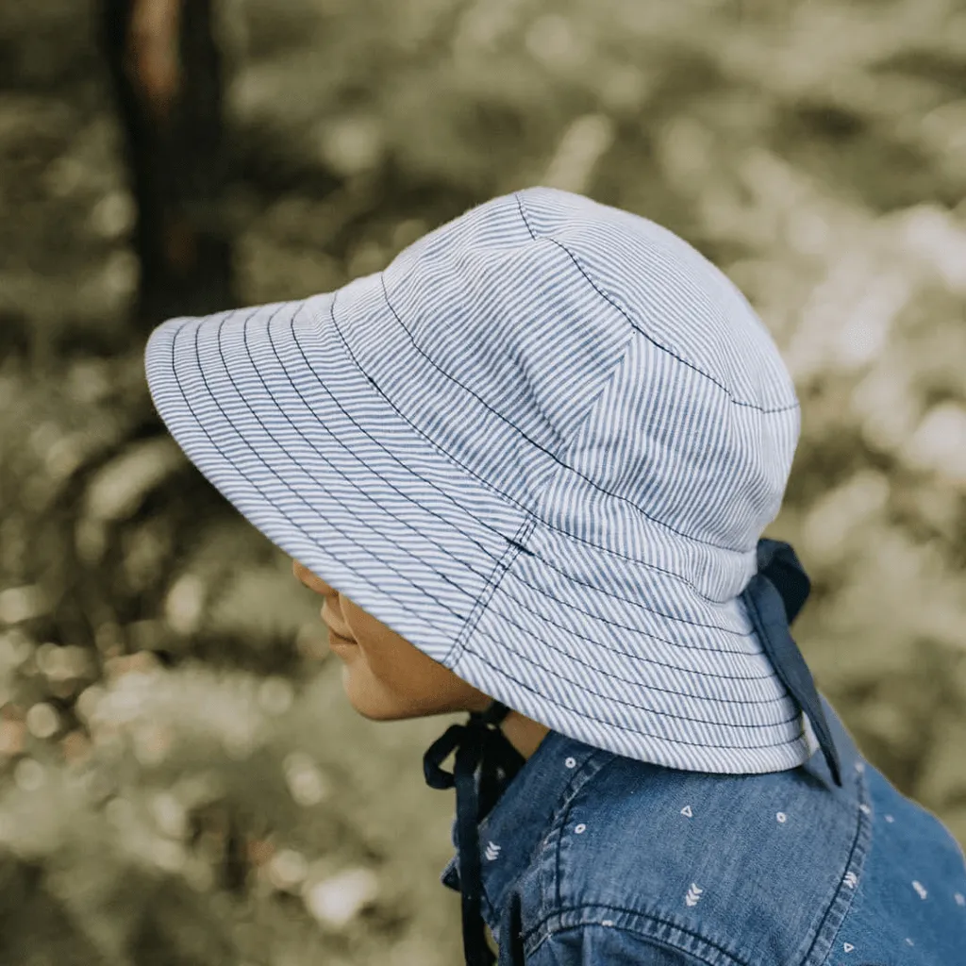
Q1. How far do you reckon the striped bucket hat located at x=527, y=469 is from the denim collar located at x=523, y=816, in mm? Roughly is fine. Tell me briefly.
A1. Just about 155 mm.

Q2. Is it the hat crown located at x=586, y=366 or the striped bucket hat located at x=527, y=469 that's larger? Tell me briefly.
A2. In real life, the striped bucket hat.

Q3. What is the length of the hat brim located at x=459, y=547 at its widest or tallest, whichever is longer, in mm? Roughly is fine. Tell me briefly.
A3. close to 282 mm

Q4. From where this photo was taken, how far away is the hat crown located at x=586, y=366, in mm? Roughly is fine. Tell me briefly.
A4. 521 mm, roughly.

